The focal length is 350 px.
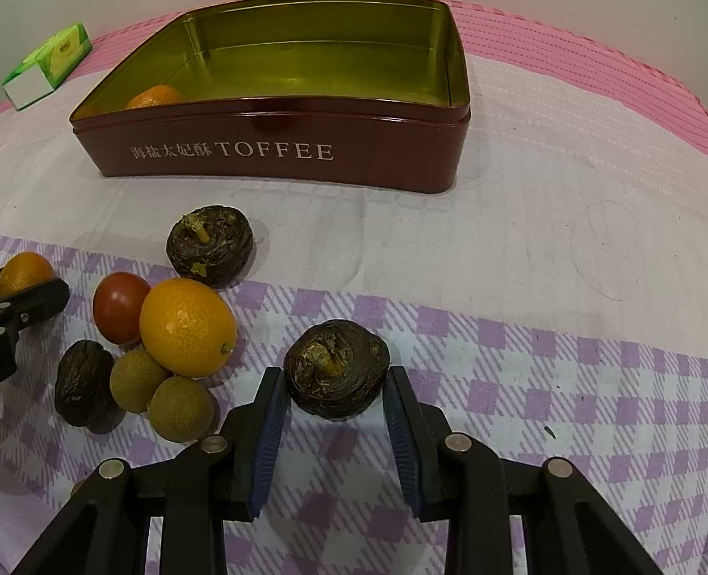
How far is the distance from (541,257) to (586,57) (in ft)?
1.046

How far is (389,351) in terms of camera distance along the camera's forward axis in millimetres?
124

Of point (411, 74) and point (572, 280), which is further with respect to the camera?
point (411, 74)

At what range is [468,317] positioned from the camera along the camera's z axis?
0.457 ft

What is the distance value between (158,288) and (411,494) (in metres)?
0.110

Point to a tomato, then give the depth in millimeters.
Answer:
[120, 306], 118 millimeters

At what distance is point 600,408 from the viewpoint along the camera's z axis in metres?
0.119

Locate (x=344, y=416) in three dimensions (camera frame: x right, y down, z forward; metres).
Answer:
(-0.003, 0.045, 0.116)

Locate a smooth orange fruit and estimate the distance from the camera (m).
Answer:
(187, 326), 0.109 m

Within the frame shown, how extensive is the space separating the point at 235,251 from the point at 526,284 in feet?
0.419

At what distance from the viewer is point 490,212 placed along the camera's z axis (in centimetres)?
16.4

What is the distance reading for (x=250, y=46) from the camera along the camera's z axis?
10.13 inches

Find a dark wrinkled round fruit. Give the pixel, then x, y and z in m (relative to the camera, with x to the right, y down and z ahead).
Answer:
[336,366], at (-0.006, 0.025, 0.111)

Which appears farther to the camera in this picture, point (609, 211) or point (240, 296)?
point (609, 211)

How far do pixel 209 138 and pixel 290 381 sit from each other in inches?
4.90

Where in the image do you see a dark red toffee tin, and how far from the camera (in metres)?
(279, 152), 0.159 metres

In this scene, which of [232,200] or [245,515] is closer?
[245,515]

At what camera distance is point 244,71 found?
23.6cm

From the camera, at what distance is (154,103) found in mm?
171

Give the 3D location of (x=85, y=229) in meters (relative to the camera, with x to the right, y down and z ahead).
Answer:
(-0.164, -0.036, 0.167)

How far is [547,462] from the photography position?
6.9cm
